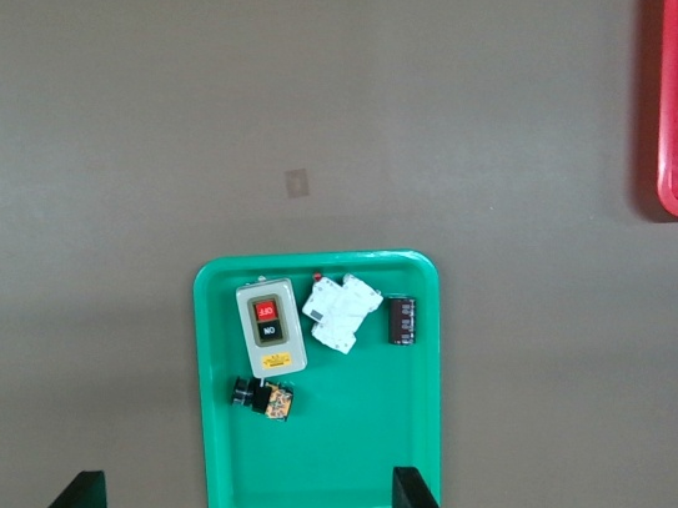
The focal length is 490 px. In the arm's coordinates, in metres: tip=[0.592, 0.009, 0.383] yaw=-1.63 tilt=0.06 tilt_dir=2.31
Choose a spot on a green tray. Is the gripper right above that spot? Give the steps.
Green tray: pixel (307, 477)
Going straight down, the gripper lands at: (287, 310)
Offset right in the picture ≈ 0.018 m
Offset up in the picture ≈ -0.208 m
Picture right, in the arm's axes = (cos(yaw), sin(yaw)) = (cos(-1.63), sin(-1.63)) = (-0.059, -0.998)
Picture up, in the arm's axes = (-sin(yaw), cos(yaw)) = (0.998, -0.059)
Move = offset right × picture right + offset up × picture up = 0.018 × (-0.059, -0.998) + (-0.208) × (0.998, -0.059) = (-0.209, -0.006) m
Target = tip + move = (0.592, 0.009) + (-0.209, -0.006) = (0.383, 0.003) m
Length of the move = √((-0.209)² + (-0.006)²) = 0.209 m
Lined up (within 0.02 m)? 0.209 ≥ 0.02, so no
